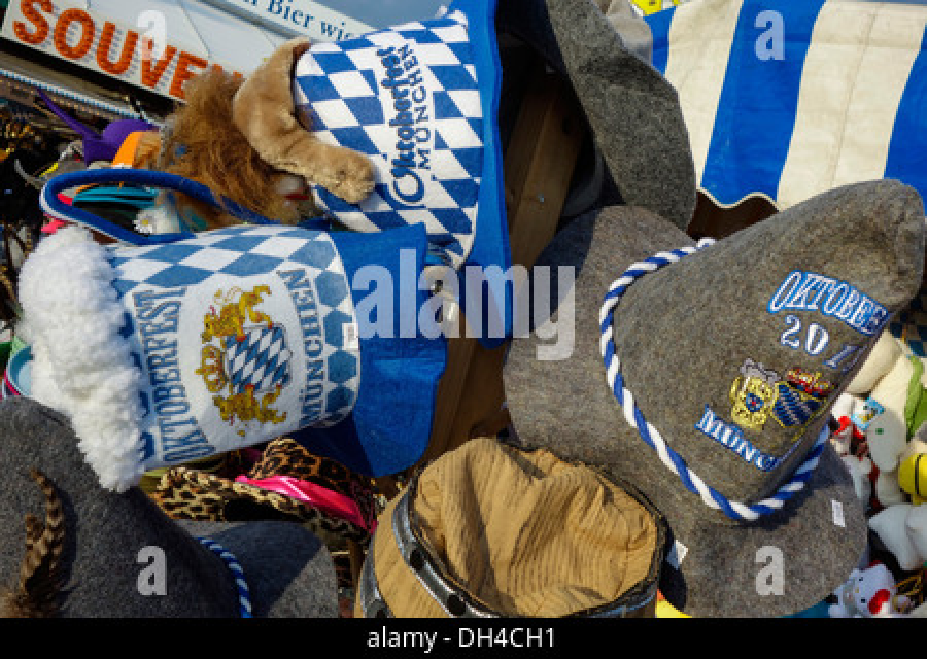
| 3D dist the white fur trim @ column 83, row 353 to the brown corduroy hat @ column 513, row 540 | 32 cm |
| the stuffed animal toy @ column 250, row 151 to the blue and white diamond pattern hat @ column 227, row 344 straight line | 21 cm |
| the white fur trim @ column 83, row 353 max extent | 18 cm |
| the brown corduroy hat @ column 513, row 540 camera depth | 54 cm |
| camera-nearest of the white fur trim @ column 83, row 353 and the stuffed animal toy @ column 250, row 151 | the white fur trim |
